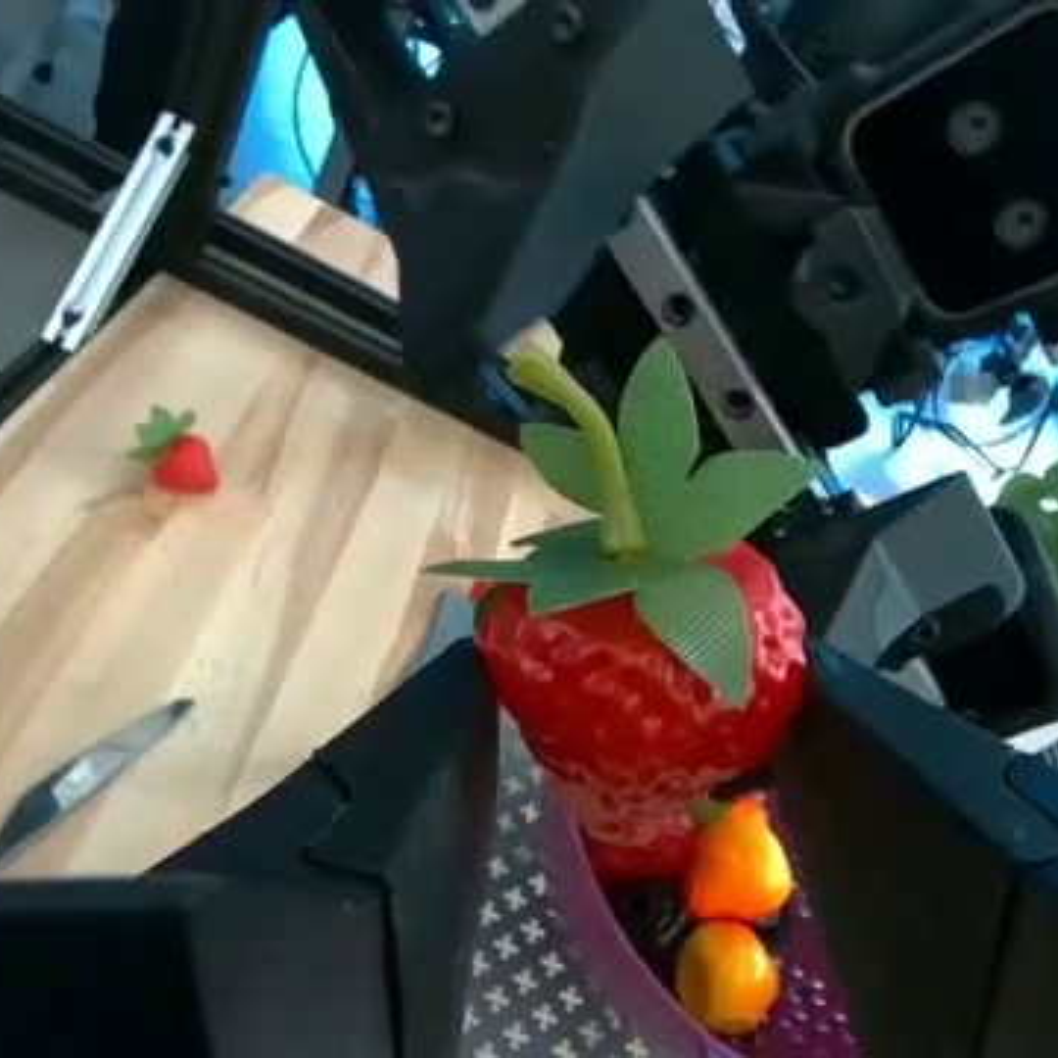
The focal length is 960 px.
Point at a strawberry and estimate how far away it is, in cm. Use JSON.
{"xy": [636, 618], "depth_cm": 9.0}
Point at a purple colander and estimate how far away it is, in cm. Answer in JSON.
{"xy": [589, 930], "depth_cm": 24.6}
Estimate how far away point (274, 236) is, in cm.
68.6
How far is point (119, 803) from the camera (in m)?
0.397
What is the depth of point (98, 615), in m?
0.449
